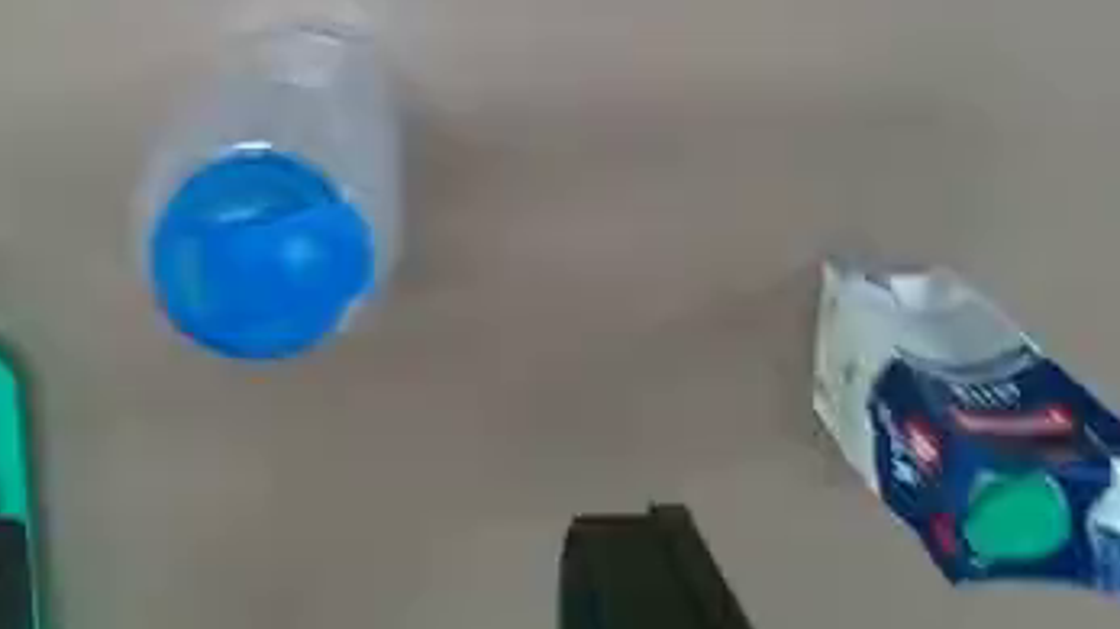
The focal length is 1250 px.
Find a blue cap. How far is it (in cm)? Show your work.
Position in the image: (263, 256)
Endpoints: (183, 183), (332, 332)
Span in pixels = √((332 − 183)² + (332 − 183)²) = 211 px
Physical span ≈ 6.2 cm
Depth = focal length × physical span ÷ span in pixels = 1250 × 6.2 ÷ 211 = 36.7 cm
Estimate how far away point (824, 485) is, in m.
0.647
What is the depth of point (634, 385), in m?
0.636
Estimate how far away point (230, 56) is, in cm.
60.2
